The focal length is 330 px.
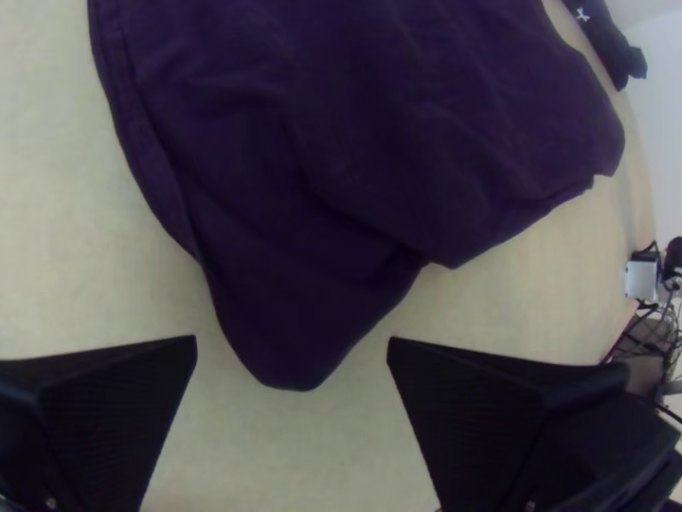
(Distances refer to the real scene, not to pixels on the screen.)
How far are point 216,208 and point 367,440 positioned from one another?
17.0cm

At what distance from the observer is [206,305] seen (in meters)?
0.15

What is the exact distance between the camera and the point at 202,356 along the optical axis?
153mm

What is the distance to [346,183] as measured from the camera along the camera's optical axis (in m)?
0.16

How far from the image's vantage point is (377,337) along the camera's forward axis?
0.19 meters

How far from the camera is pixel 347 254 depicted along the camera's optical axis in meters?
0.17

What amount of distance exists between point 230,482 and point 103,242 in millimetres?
160

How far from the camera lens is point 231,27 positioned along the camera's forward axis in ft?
0.48

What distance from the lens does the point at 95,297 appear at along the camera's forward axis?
0.427ft

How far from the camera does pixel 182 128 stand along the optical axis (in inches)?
5.66

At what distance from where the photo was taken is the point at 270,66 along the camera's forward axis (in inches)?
6.16

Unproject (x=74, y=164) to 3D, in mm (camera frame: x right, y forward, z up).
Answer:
(-136, 123, 50)

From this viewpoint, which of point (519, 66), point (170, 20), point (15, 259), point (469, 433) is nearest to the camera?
point (469, 433)

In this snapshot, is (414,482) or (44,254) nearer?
(44,254)

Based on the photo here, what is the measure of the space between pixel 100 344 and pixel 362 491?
0.20 meters

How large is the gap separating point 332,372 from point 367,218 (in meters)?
0.09

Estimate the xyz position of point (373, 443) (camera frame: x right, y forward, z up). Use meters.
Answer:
(0.026, 0.193, -0.124)

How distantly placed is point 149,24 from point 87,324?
0.577 ft

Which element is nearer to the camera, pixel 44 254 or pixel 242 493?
pixel 44 254

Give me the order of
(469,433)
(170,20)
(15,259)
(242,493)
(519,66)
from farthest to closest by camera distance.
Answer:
(519,66) > (242,493) > (170,20) > (15,259) > (469,433)

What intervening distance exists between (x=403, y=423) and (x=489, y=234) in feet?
0.46

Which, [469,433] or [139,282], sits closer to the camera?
[469,433]

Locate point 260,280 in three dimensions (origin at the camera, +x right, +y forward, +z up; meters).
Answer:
(-0.039, 0.157, -0.012)
